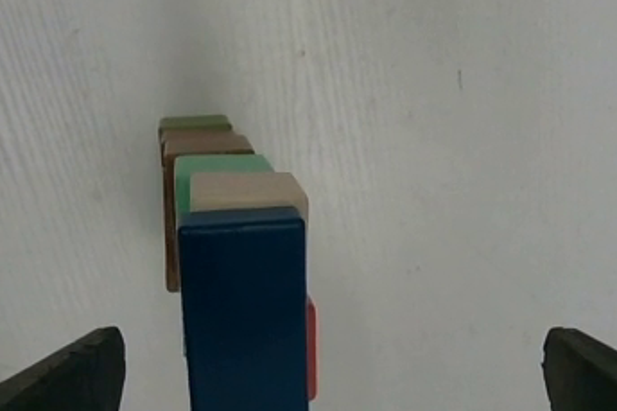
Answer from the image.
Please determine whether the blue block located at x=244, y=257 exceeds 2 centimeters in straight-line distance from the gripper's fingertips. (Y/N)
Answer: Y
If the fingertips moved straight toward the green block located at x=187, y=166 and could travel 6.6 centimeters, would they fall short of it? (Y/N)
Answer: Y
